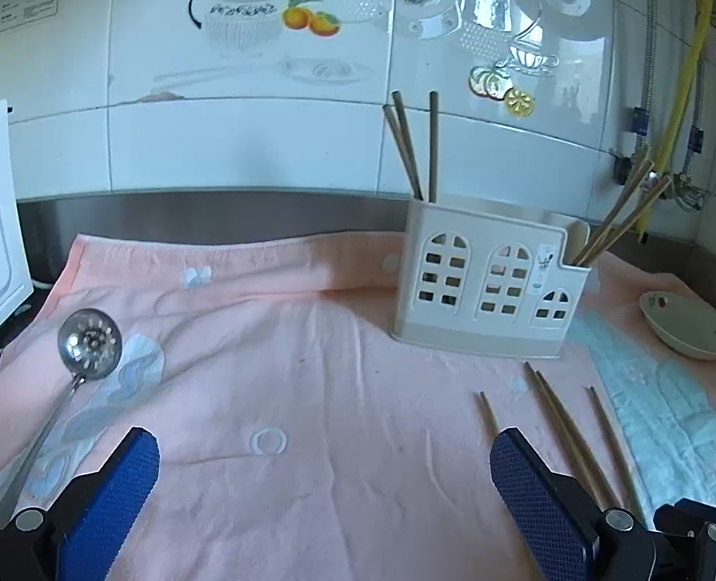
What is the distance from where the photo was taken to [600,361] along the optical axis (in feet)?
1.374

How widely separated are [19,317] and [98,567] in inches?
18.34

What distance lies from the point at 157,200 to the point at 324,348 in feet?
0.861

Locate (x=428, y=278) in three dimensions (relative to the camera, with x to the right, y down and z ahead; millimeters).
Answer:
(66, -11, 386)

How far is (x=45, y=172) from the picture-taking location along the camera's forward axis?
1.316 feet

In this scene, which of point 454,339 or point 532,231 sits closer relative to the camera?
point 532,231

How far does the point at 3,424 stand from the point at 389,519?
0.985ft

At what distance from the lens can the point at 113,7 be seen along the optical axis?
0.333 metres

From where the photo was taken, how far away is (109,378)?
0.997ft

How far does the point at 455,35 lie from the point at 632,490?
502 mm

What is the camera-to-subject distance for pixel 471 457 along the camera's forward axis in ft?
0.916

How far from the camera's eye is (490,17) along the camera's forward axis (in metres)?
0.414

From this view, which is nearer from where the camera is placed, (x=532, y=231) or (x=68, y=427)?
(x=68, y=427)

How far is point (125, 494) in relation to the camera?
80 mm

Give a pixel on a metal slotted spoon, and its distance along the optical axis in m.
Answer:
(89,345), 0.300 m

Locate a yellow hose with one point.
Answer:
[690,57]

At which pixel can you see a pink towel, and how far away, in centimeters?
(294, 526), 21.2 centimeters

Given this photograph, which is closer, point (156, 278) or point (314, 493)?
point (314, 493)

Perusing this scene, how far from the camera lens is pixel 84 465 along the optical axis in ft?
0.686

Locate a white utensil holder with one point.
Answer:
(489, 298)

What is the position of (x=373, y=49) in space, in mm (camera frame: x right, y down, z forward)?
(23, -278, 419)
